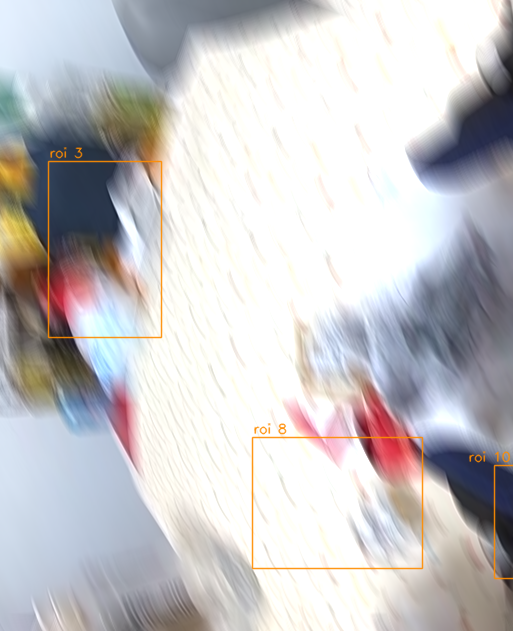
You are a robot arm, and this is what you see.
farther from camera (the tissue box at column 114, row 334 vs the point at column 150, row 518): the point at column 150, row 518
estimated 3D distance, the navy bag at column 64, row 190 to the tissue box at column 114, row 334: 0.25 metres
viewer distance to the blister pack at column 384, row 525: 0.18 metres
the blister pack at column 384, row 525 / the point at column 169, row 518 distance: 0.42 metres
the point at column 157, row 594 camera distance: 0.29 metres
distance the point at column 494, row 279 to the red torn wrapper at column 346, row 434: 0.14 metres
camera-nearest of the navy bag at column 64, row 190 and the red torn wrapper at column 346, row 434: the red torn wrapper
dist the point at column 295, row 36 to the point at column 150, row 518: 1.39 metres
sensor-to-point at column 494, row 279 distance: 0.11 metres
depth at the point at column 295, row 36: 0.28 metres
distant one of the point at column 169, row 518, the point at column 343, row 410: the point at column 169, row 518
